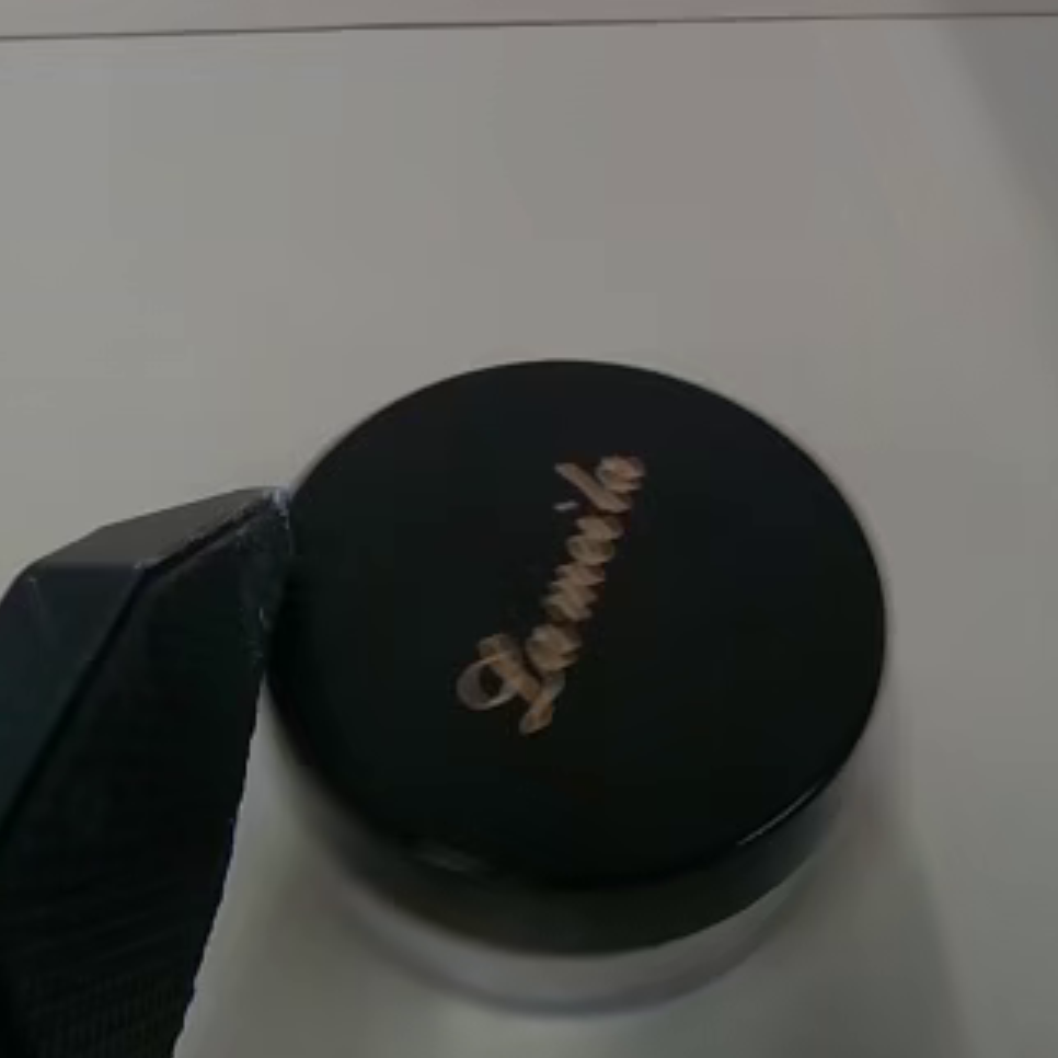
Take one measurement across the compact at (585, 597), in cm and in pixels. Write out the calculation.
Real span ≈ 5.1 cm
Opposite edges: (529, 999), (618, 368)
Apparent span = √((618 - 529)² + (999 - 368)²) = 637 px
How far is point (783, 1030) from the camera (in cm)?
10.4
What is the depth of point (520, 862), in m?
0.087
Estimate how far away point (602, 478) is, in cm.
9.9
